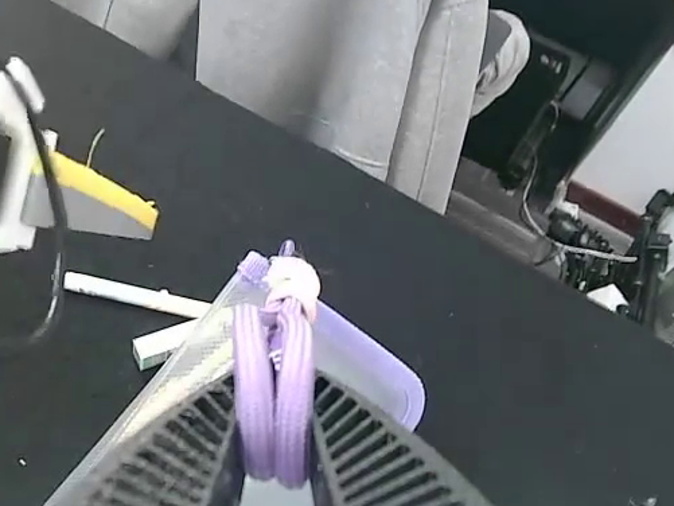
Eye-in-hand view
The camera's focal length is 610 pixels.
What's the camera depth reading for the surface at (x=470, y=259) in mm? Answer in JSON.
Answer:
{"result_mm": 532}
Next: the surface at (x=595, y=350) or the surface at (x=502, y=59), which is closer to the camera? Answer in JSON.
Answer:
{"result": "surface at (x=595, y=350)"}
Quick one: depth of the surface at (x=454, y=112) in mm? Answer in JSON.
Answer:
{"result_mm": 765}
